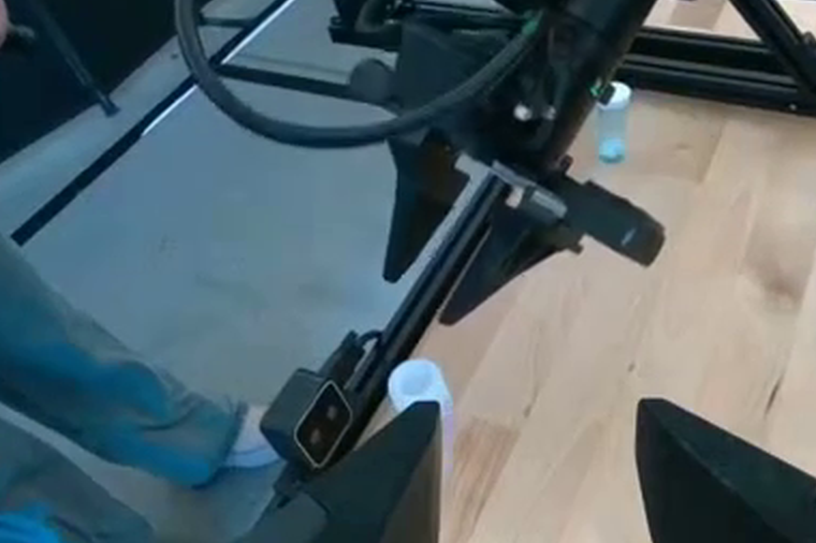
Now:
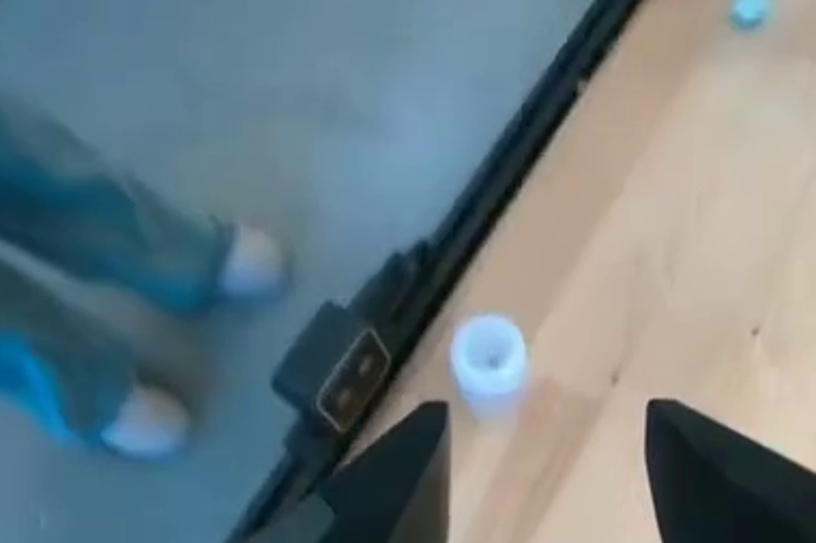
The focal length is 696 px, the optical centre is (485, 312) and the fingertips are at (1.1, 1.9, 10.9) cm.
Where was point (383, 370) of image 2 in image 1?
[347, 423]
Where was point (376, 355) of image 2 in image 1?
[340, 406]
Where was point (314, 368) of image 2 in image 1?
[291, 410]
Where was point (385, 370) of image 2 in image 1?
[348, 424]
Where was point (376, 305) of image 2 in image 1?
[339, 370]
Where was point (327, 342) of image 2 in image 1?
[301, 392]
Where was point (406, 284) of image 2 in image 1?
[364, 359]
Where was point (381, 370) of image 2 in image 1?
[345, 422]
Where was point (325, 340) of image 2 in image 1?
[299, 391]
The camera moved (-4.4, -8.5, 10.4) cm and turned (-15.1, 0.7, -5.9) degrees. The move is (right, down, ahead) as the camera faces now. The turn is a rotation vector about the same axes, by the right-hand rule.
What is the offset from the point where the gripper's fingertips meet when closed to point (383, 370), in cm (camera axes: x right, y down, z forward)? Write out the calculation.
Match in image 1: (347, 423)
Lens distortion: small
Corrected for the turn = (347, 423) rotated by (15.1, -0.7, 5.9) degrees = (338, 224)
Shift in y = 224 - 370 = -146 px
Pixels from centre = 224 - 312 = -88 px
Depth = (focal length * move down - pixels from centre * move ahead) / shift = (696 * (-8.5) - (-88) * 10.4) / (-146) = (-5916 - (-915.2)) / (-146) = -5000.8 / (-146) = 34.3 cm
Right of the camera = (x - centre x) * depth / focal length = (383 - 485) * 34.3 / 696 = -5.0 cm
Down from the camera = (y - centre y) * depth / focal length = (370 - 312) * 34.3 / 696 = 2.9 cm
From the fingertips = (right, down, depth) - fingertips = (-5.0, 2.9, 34.3) - (1.1, 1.9, 10.9) = (-6.1, 1.0, 23.4) cm
Would the fingertips close on that exact spot? no
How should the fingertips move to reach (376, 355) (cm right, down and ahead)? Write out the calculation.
Match in image 1: (340, 406)
Lens distortion: small
Corrected for the turn = (340, 406) rotated by (15.1, -0.7, 5.9) degrees = (331, 206)
Shift in y = 206 - 355 = -149 px
Pixels from centre = 206 - 312 = -106 px
Depth = (focal length * move down - pixels from centre * move ahead) / shift = (696 * (-8.5) - (-106) * 10.4) / (-149) = (-5916 - (-1102.4)) / (-149) = -4813.6 / (-149) = 32.3 cm
Right of the camera = (x - centre x) * depth / focal length = (376 - 485) * 32.3 / 696 = -5.1 cm
Down from the camera = (y - centre y) * depth / focal length = (355 - 312) * 32.3 / 696 = 2.0 cm
From the fingertips = (right, down, depth) - fingertips = (-5.1, 2.0, 32.3) - (1.1, 1.9, 10.9) = (-6.2, 0.1, 21.4) cm
Would the fingertips close on that exact spot? no
